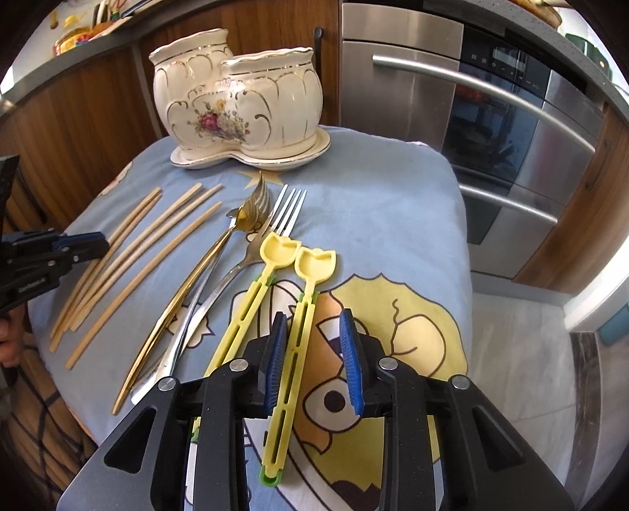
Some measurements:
Question: Does the surface at <491, 242> sit beyond the 0.3 m mark from the camera? Write 1 for yes and 0 for no.
Answer: 1

Question: What's the camera depth reading for the surface at <350, 325>? (Unit: m) Answer in a sentence.
Answer: The depth is 0.105 m.

Question: What distance is the surface at <233, 378> from the camera at? (Unit: m) Tell me briefly.
Answer: About 0.069 m from the camera.

Question: distance from camera to the surface at <421, 429>? (Unit: m) Answer in a sentence.
Answer: That's 0.048 m.

Question: For the surface at <387, 197> and the surface at <325, 304>, how much farther from the camera is the first? (Unit: m) Tell me briefly.
Answer: Something like 0.059 m.

Question: The surface at <282, 136> — depth? (Unit: m) Tell me briefly.
Answer: 0.183 m.

Question: Between the surface at <233, 378> and the surface at <491, 242>, what's the distance? (Unit: m) Tell me briefly.
Answer: 0.666 m

